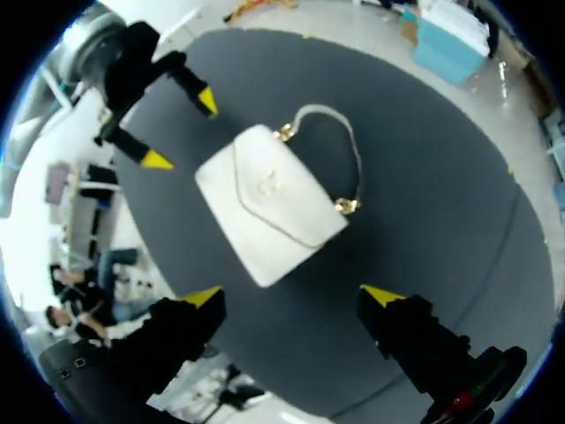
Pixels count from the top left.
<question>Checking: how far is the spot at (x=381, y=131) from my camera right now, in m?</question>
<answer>~0.252m</answer>
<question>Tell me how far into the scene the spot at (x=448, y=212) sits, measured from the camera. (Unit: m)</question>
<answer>~0.215m</answer>
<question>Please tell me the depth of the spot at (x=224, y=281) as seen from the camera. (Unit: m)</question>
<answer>~0.302m</answer>
